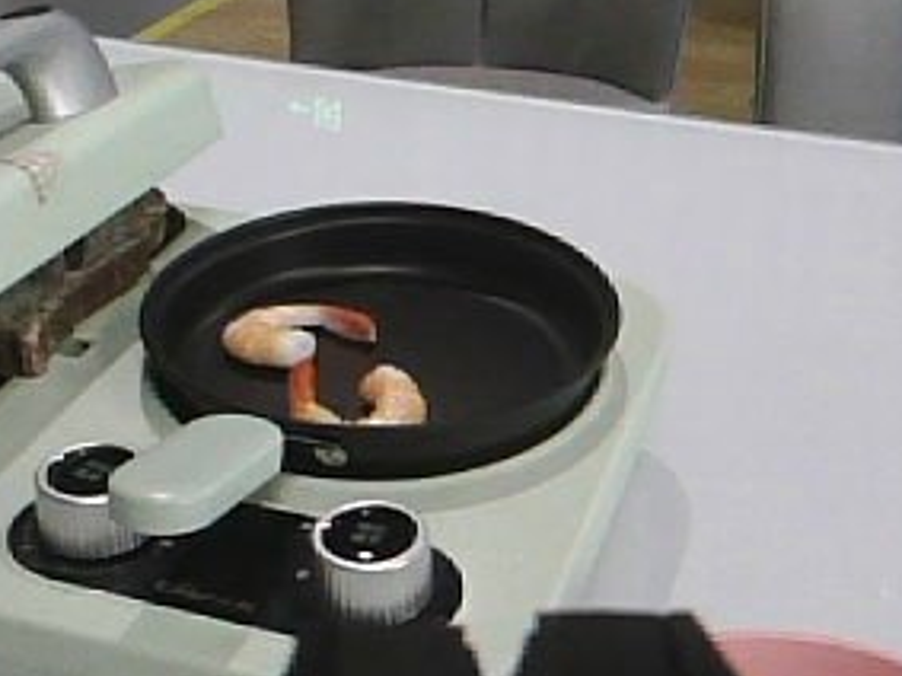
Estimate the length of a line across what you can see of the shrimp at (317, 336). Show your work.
True span ≈ 5.4 cm
Edge pixels: (221, 336), (374, 336)
Span in pixels = 374 − 221 = 153 px
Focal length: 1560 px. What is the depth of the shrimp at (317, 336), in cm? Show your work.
Distance from the camera = focal length × true span ÷ span in pixels = 1560 × 5.4 ÷ 153 = 55.1 cm
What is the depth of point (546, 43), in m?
1.794
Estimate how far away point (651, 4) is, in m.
1.691
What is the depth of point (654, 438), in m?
0.604
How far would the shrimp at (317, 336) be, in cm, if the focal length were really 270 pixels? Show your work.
Distance from the camera = focal length × true span ÷ span in pixels = 270 × 5.4 ÷ 153 = 9.5 cm
